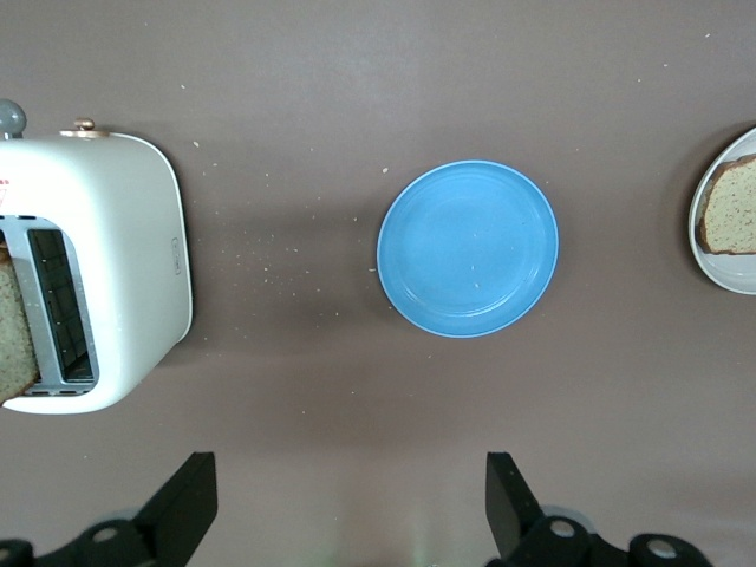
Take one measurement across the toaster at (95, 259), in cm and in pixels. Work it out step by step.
Physical span ~ 25.9 cm
Endpoints: (93, 122), (99, 408)
Span in the image = sqrt((99 - 93)**2 + (408 - 122)**2) = 286 px
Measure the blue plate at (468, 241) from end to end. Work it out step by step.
Physical span ~ 19.6 cm
Endpoints: (378, 249), (556, 249)
Span in the image = 556 - 378 = 178 px
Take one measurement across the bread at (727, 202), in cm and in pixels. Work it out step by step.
Physical span ~ 10.0 cm
Endpoints: (727, 163), (727, 253)
Span in the image = 253 - 163 = 90 px
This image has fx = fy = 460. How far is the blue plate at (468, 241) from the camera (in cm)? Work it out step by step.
Depth = focal length * physical span / span in the image = 460 * 19.6 / 178 = 50.7 cm
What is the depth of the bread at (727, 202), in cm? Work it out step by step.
Depth = focal length * physical span / span in the image = 460 * 10.0 / 90 = 51.1 cm
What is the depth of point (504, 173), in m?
0.477
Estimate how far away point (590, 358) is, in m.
0.576
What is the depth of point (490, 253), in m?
0.518
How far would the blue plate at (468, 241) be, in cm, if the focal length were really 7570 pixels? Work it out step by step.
Depth = focal length * physical span / span in the image = 7570 * 19.6 / 178 = 833.6 cm
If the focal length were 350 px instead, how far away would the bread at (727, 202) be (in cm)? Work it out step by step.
Depth = focal length * physical span / span in the image = 350 * 10.0 / 90 = 38.9 cm
